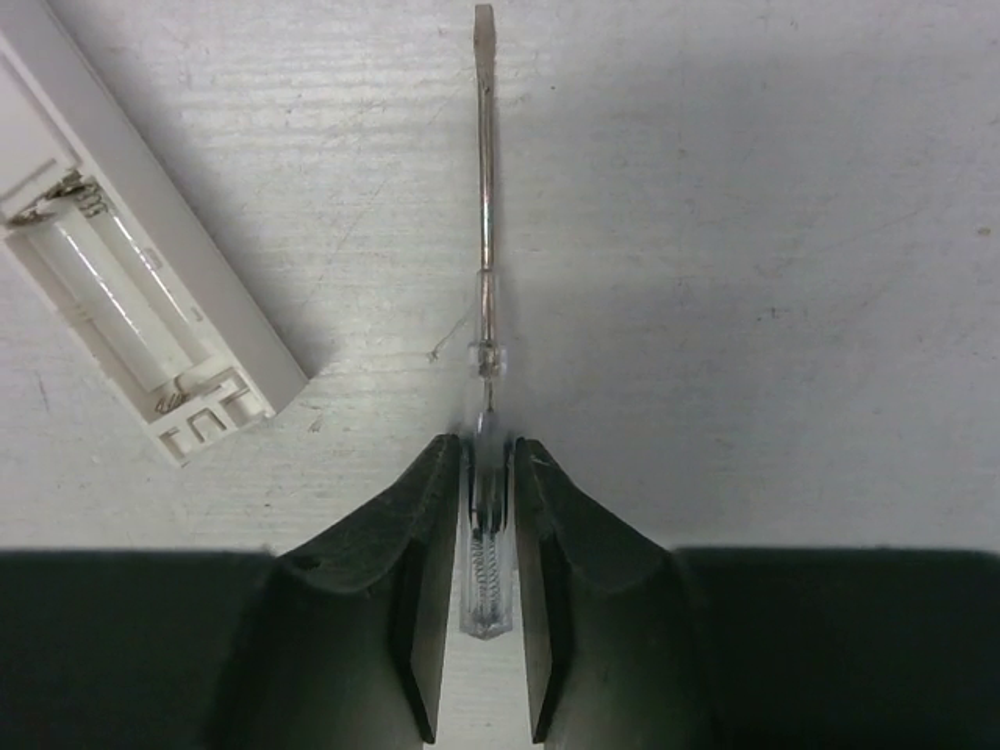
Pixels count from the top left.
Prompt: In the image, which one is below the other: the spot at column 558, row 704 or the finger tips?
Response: The spot at column 558, row 704.

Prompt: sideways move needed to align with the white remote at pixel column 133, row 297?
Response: Left 7.4 cm.

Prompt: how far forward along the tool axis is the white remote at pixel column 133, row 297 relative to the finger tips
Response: ~1.4 cm.

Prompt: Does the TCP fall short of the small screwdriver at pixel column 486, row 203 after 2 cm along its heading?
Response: Yep.

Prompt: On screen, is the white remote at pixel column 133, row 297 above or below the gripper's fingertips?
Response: Above.

